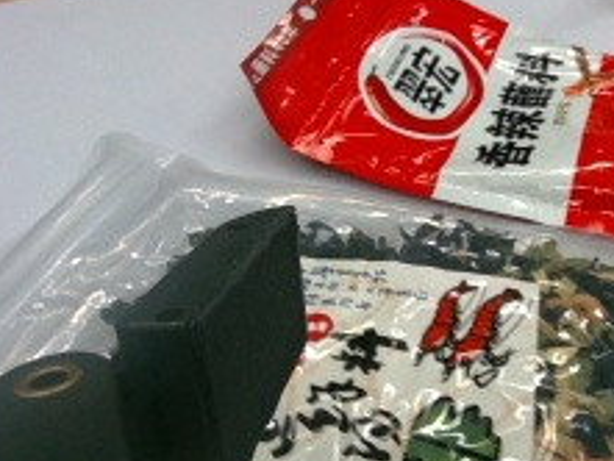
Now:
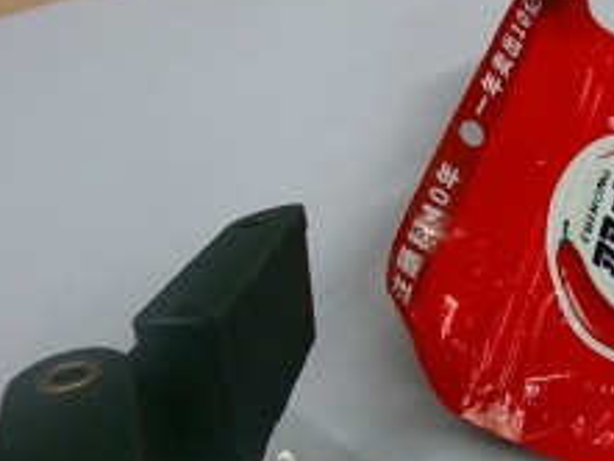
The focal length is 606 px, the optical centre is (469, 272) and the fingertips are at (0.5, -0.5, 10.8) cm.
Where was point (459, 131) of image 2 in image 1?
[298, 11]
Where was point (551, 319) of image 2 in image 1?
[357, 109]
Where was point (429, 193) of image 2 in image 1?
[275, 37]
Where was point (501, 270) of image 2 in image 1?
[325, 82]
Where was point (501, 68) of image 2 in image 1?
out of view
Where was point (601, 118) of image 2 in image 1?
[405, 17]
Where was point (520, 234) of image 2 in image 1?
[339, 67]
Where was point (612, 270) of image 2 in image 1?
[407, 94]
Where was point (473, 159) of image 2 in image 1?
[308, 26]
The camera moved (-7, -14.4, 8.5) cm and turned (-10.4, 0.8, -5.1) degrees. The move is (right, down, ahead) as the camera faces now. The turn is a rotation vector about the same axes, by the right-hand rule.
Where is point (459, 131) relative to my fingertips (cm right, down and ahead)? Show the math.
In image 1: (298, 11)
Lens distortion: small
Corrected for the turn = (298, 11) rotated by (10.4, -0.8, 5.1) degrees = (302, -150)
Disparity in y = -150 - 131 = -281 px
Pixels from centre = -150 - 272 = -422 px
Depth = (focal length · move down - pixels from centre · move ahead) / disparity = (606 · (-14.4) - (-422) · 8.5) / (-281) = (-8726.4 - (-3587)) / (-281) = -5139.4 / (-281) = 18.3 cm
Right of the camera = (x - centre x) · depth / focal length = (459 - 469) · 18.3 / 606 = -0.3 cm
Down from the camera = (y - centre y) · depth / focal length = (131 - 272) · 18.3 / 606 = -4.3 cm
From the fingertips = (right, down, depth) - fingertips = (-0.3, -4.3, 18.3) - (0.5, -0.5, 10.8) = (-0.8, -3.8, 7.5) cm
Between the fingers? no
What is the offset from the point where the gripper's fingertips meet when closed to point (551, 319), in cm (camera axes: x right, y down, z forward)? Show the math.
In image 1: (357, 109)
Lens distortion: small
Corrected for the turn = (357, 109) rotated by (10.4, -0.8, 5.1) degrees = (361, -28)
Disparity in y = -28 - 319 = -347 px
Pixels from centre = -28 - 272 = -300 px
Depth = (focal length · move down - pixels from centre · move ahead) / disparity = (606 · (-14.4) - (-300) · 8.5) / (-347) = (-8726.4 - (-2550)) / (-347) = -6176.4 / (-347) = 17.8 cm
Right of the camera = (x - centre x) · depth / focal length = (551 - 469) · 17.8 / 606 = 2.4 cm
Down from the camera = (y - centre y) · depth / focal length = (319 - 272) · 17.8 / 606 = 1.4 cm
From the fingertips = (right, down, depth) - fingertips = (2.4, 1.4, 17.8) - (0.5, -0.5, 10.8) = (1.9, 1.9, 7.0) cm
Between the fingers? no
